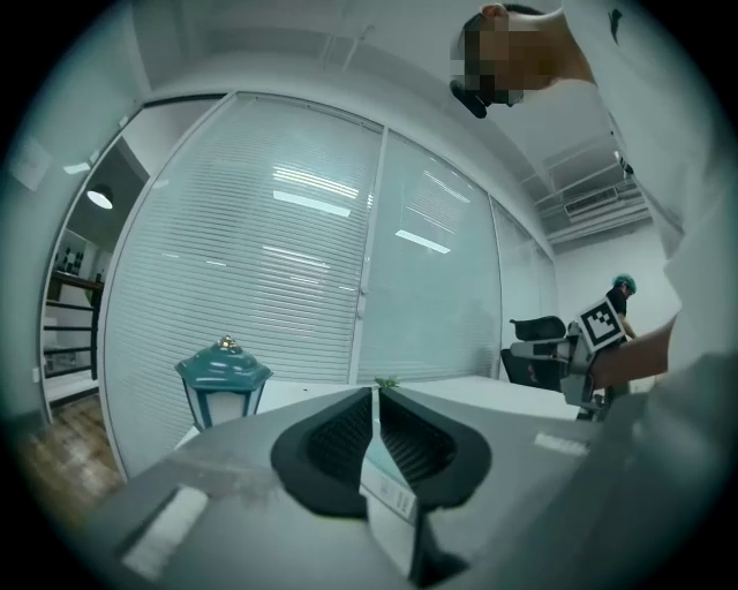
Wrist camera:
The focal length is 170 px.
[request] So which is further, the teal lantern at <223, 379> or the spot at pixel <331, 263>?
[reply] the spot at pixel <331, 263>
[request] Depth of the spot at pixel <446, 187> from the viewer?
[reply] 1.025 meters
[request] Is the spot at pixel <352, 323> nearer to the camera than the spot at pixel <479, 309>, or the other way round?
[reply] the spot at pixel <352, 323>
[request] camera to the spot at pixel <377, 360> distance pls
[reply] 0.699 meters
